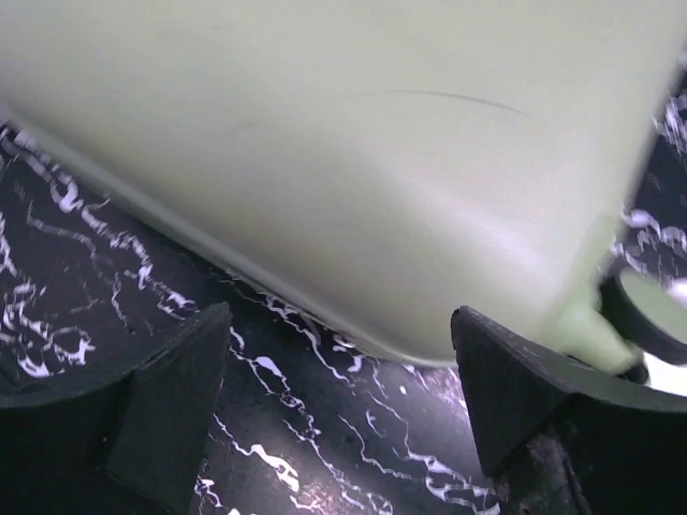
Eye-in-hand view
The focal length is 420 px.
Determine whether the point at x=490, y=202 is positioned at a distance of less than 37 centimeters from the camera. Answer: yes
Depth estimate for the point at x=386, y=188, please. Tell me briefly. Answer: The camera depth at the point at x=386, y=188 is 17.0 centimeters.
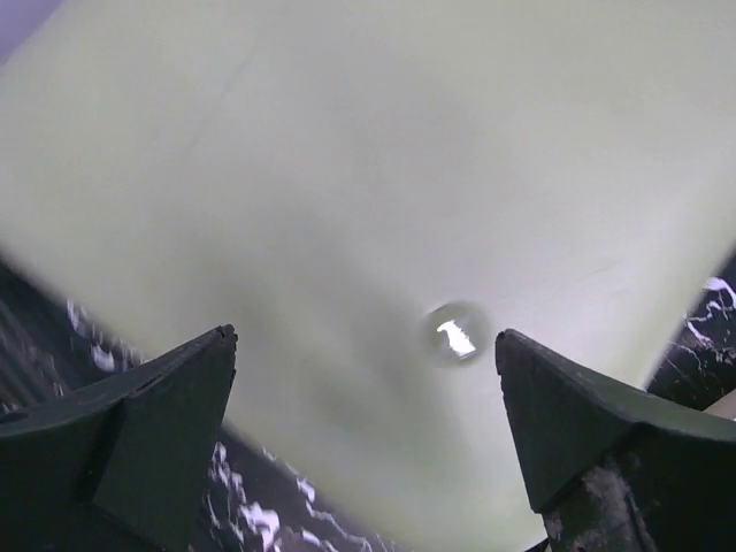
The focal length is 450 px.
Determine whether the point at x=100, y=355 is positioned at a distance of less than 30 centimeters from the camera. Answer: no
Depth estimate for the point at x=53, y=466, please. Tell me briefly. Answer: The camera depth at the point at x=53, y=466 is 6.4 centimeters.
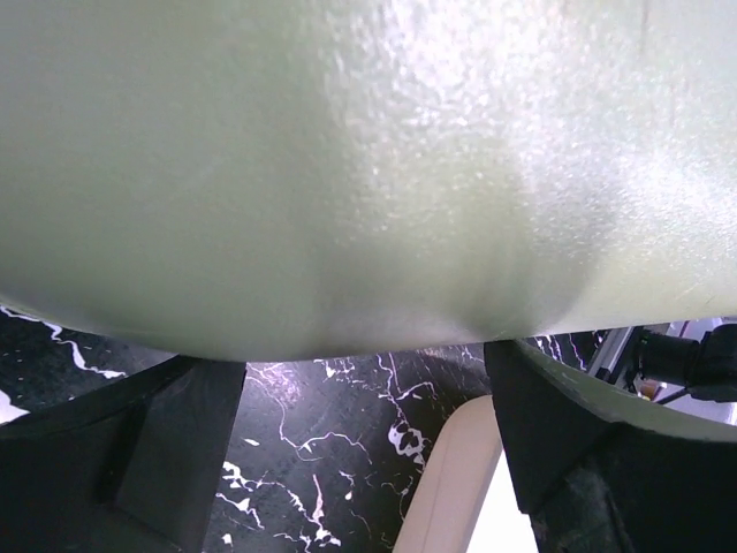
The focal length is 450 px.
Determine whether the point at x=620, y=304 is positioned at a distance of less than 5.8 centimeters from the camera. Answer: no
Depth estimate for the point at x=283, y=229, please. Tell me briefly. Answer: The camera depth at the point at x=283, y=229 is 6.6 centimeters.
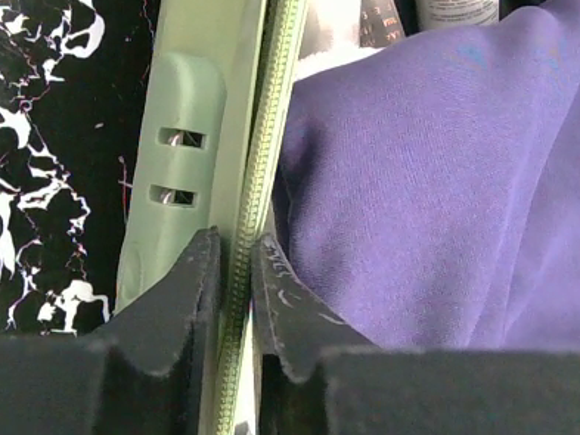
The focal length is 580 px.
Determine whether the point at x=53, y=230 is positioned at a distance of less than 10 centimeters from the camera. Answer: no
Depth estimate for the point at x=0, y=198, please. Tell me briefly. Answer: The camera depth at the point at x=0, y=198 is 21.1 centimeters.
